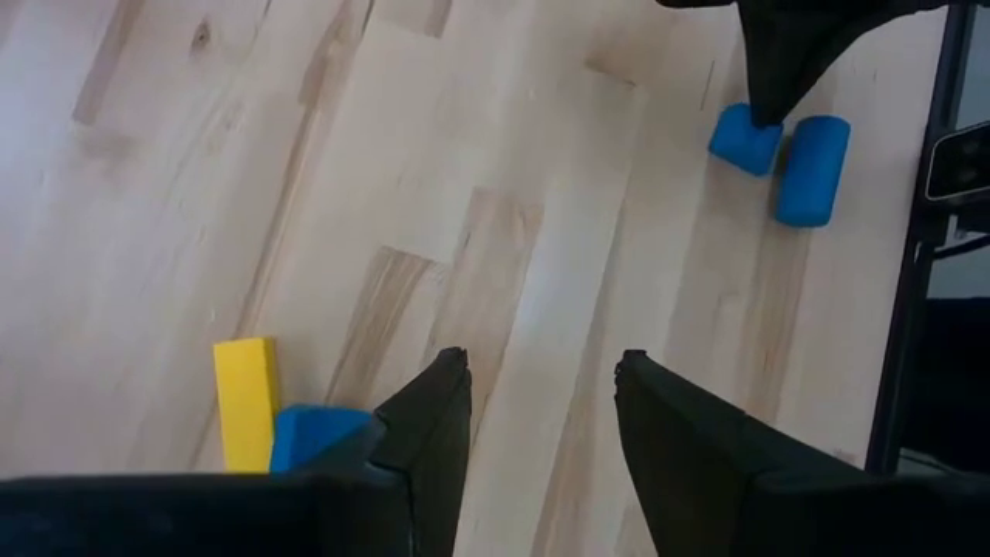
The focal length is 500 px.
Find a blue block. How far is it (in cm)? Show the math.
Position in the image: (744, 144)
Edge pixels: (718, 123), (775, 153)
Size in the image = √((775 − 718)² + (153 − 123)²) = 64 px
Actual size ≈ 3.8 cm
Depth = focal length × actual size / size in the image = 500 × 3.8 / 64 = 29.7 cm
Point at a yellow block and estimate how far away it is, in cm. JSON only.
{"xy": [242, 356], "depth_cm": 25.2}
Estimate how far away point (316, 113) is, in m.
0.284
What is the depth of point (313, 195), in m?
0.279
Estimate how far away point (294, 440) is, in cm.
24.1
